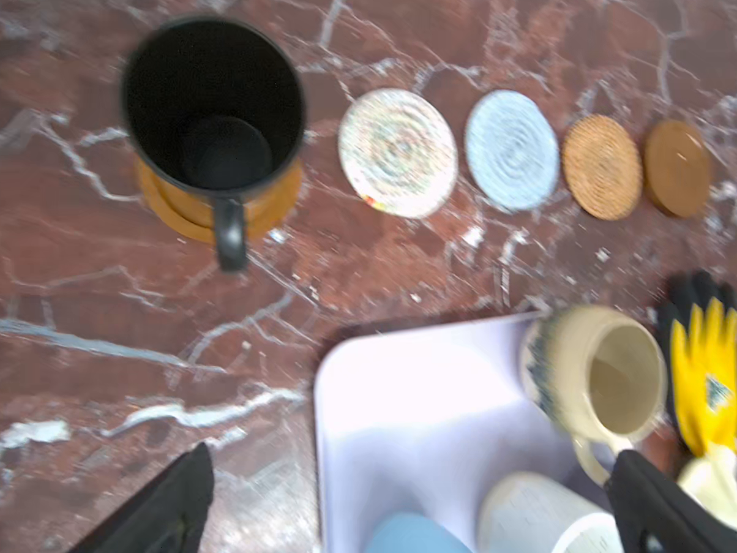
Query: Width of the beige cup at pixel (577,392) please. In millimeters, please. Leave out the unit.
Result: 102
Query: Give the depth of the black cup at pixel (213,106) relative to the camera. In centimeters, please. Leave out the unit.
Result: 28.5
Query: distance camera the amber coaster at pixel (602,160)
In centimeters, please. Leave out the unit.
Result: 44.7
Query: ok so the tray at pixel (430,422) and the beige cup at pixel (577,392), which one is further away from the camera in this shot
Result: tray
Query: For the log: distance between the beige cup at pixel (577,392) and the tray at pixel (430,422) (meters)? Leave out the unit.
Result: 0.121
